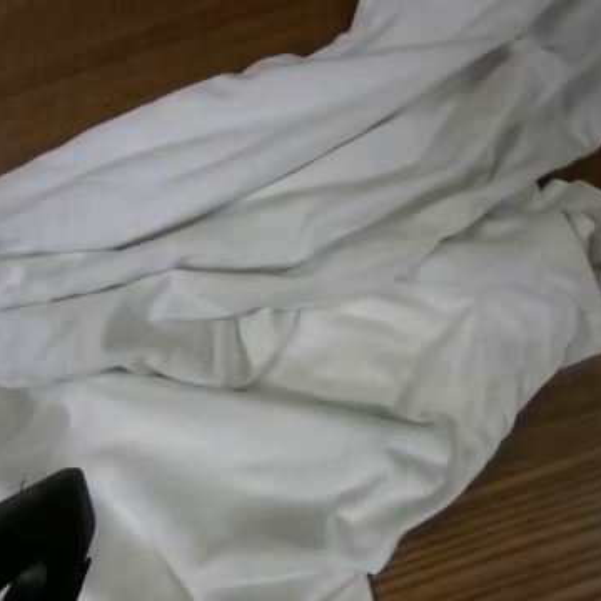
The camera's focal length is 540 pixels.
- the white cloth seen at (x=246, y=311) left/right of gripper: left
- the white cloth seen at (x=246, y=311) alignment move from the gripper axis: 5.7 centimetres left / 4.4 centimetres down
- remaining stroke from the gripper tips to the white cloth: 16.5 centimetres
